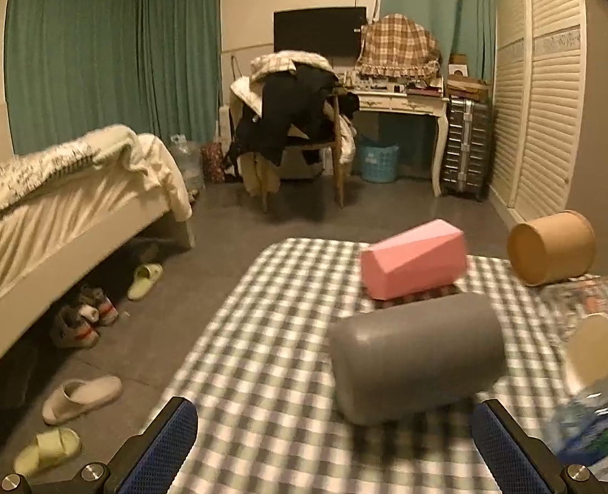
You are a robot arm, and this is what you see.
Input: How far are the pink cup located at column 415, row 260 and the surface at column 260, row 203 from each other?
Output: Around 1.94 m
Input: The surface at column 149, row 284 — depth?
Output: Around 1.31 m
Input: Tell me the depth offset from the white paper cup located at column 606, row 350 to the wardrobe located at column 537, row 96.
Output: Around 1.17 m
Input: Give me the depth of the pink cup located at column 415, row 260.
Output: Around 0.29 m
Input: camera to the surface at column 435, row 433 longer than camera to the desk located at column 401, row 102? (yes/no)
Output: No
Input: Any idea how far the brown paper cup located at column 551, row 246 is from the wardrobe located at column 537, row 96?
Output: Around 1.64 m
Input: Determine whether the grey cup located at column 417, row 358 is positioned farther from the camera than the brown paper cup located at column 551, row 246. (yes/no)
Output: No
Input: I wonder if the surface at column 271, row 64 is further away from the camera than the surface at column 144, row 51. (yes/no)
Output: No
